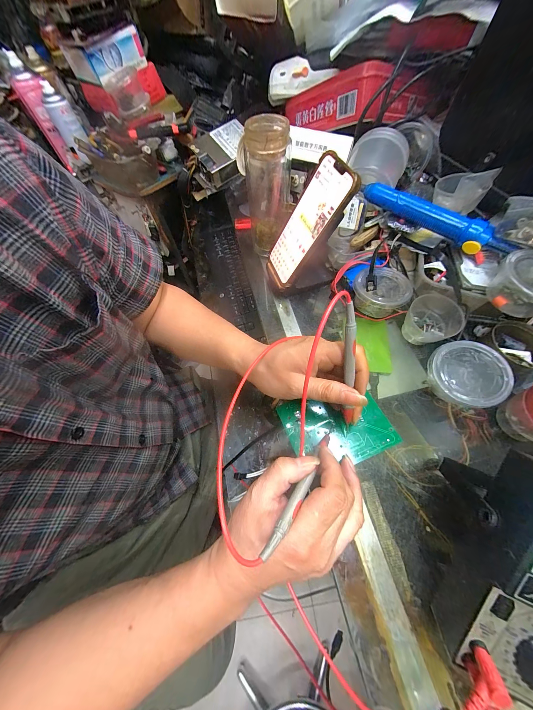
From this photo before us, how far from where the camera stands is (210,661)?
417mm

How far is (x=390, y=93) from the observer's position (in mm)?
341

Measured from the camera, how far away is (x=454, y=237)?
31.4 centimetres

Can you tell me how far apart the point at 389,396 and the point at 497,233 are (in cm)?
24.6

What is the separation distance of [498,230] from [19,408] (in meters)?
0.548

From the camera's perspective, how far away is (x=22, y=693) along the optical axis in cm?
18.3

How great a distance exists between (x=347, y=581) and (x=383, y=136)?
0.544m

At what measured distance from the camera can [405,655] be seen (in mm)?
203

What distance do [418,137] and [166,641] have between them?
0.686 metres

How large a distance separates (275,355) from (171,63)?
0.874m

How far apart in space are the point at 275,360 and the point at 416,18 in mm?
513

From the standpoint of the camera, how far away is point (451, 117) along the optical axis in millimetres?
402

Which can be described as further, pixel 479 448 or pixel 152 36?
pixel 152 36

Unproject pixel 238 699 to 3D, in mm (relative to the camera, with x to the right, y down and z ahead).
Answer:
(-88, 1083, 726)

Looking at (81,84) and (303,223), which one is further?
(81,84)

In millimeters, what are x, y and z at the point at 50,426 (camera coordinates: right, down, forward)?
(-204, 68, 219)

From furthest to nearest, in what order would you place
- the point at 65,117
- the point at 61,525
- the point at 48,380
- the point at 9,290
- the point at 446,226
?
the point at 65,117, the point at 446,226, the point at 61,525, the point at 48,380, the point at 9,290

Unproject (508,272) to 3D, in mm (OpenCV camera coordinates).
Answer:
(278, -95, 266)

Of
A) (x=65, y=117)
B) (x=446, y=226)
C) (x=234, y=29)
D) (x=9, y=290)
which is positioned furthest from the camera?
(x=65, y=117)

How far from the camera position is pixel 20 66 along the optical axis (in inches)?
20.07

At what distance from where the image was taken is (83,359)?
22.6cm

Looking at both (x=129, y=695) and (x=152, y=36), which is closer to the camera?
(x=129, y=695)

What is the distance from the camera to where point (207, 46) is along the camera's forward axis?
56.5 centimetres
